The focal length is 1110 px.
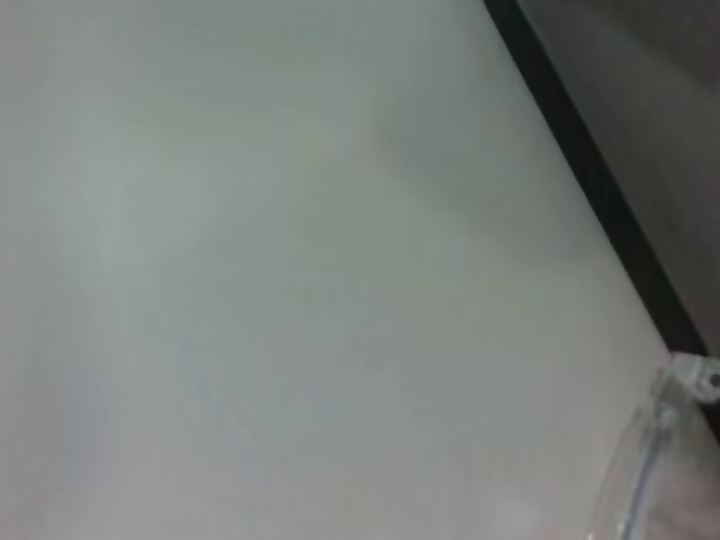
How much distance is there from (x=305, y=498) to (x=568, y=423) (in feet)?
0.20

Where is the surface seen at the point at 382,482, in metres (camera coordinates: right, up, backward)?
(0.005, -0.045, -0.241)

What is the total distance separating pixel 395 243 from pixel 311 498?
62 mm

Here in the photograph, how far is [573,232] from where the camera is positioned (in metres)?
0.26

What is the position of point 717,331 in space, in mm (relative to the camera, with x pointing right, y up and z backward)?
(77, -13, -246)

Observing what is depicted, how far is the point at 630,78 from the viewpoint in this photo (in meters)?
0.27

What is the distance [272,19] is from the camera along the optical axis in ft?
0.93

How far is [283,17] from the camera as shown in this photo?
0.933 ft

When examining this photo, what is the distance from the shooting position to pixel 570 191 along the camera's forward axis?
0.879 feet

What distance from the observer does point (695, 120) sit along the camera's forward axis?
0.865 feet

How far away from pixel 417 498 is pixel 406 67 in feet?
0.35

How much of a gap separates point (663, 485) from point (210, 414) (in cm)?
9.8

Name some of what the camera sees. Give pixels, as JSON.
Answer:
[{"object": "glasses", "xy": [684, 381]}]

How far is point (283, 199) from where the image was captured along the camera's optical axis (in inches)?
10.44

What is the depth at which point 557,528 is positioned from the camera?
23.9cm

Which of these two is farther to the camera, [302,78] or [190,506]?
[302,78]
